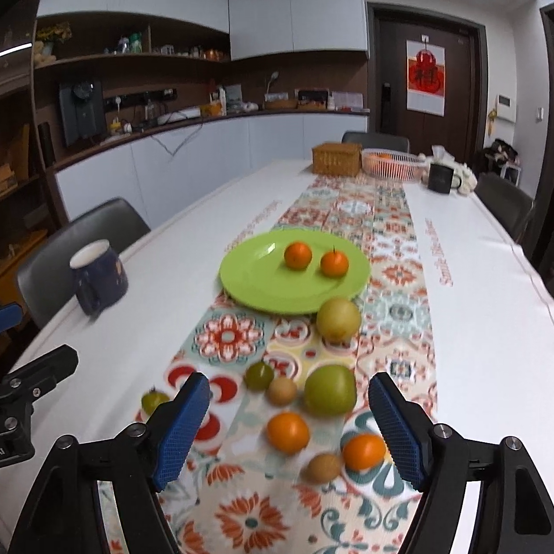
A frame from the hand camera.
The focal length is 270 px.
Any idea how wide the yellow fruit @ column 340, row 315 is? 0.048 m
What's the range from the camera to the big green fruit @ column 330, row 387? 0.210 m
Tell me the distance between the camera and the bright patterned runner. 0.168 m
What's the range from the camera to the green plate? 0.403 m
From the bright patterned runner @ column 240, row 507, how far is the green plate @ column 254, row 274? 0.312 m
